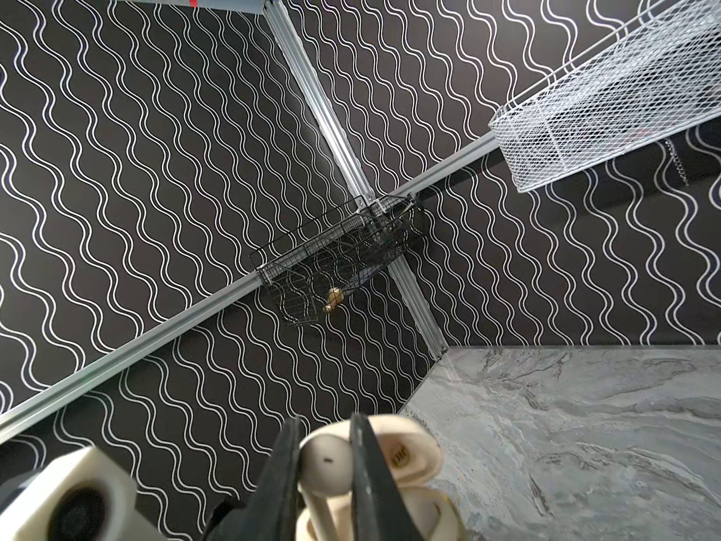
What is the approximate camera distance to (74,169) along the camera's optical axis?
420mm

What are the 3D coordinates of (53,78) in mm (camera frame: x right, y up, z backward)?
(-492, 289, -419)

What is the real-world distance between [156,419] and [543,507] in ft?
1.769

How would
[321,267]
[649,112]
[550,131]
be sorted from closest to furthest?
1. [649,112]
2. [550,131]
3. [321,267]

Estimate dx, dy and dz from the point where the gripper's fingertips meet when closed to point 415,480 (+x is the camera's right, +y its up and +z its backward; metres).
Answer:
(0.030, -0.017, -0.009)

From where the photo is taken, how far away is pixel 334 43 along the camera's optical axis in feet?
2.314

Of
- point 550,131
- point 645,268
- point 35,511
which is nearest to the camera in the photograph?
point 35,511

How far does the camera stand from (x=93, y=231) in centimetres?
42.6

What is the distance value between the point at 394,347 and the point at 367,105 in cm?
56.4

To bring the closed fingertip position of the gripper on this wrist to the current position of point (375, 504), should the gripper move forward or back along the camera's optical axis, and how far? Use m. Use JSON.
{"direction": "back", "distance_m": 0.036}

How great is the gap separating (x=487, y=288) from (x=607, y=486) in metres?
0.389

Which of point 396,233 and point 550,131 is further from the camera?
point 396,233

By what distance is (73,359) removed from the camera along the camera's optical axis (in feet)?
1.278

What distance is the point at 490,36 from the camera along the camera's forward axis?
20.65 inches

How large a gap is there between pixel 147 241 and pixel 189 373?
8.72 inches

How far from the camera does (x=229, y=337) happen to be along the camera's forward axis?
1.755 feet

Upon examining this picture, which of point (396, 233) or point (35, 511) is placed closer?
point (35, 511)

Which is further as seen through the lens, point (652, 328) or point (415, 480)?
point (652, 328)

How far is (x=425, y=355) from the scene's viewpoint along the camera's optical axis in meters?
0.865

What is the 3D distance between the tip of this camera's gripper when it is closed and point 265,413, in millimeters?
531

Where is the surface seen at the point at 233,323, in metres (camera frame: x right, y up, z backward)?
(-0.241, -0.093, -0.543)

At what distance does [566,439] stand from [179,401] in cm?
57.7

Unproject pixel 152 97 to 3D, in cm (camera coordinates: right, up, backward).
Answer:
(-38.8, 30.3, -51.3)

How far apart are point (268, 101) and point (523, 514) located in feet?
2.696

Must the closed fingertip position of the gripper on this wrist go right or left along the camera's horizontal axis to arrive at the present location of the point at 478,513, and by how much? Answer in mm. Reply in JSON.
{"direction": "right", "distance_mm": 162}

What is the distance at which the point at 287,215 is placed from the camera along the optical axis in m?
0.661

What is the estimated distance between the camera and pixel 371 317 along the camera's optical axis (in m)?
0.767
